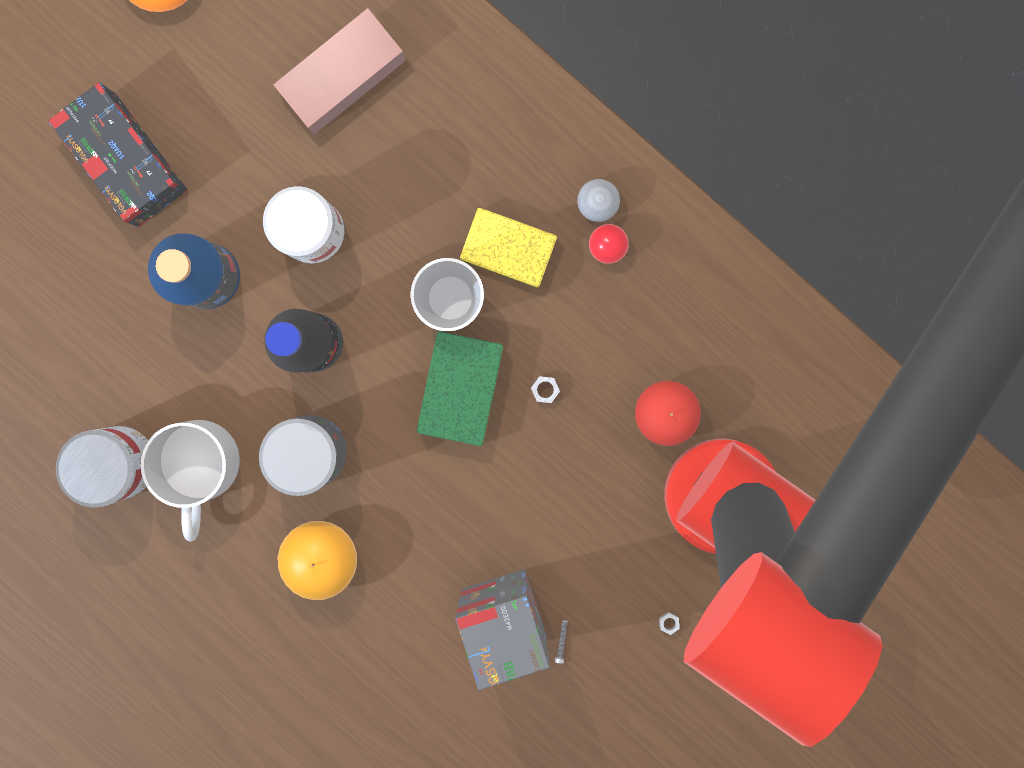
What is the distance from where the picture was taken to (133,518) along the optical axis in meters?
1.676

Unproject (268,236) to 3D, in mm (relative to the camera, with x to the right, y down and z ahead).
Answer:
(-231, -140, 1553)

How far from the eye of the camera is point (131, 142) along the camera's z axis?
1.601 m

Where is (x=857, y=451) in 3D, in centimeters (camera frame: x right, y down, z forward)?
(23.0, 4.5, 109.0)

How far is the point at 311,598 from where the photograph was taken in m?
1.625

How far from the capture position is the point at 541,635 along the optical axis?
1532 millimetres

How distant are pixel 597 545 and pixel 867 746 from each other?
0.345 meters

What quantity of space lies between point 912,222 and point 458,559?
3.526 ft

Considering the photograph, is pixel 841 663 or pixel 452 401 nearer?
pixel 841 663

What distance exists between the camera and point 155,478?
1.631m

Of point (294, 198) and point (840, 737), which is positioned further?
point (840, 737)

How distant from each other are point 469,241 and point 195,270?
28.3 cm

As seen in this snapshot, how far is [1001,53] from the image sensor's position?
2422 millimetres

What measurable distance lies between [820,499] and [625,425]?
1.947ft

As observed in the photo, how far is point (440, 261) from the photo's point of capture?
5.205ft

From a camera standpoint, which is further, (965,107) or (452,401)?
(965,107)

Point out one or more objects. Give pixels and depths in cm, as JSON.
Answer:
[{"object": "box", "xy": [117, 155], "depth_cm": 160.1}]

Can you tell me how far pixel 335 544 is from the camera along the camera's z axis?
5.293 ft
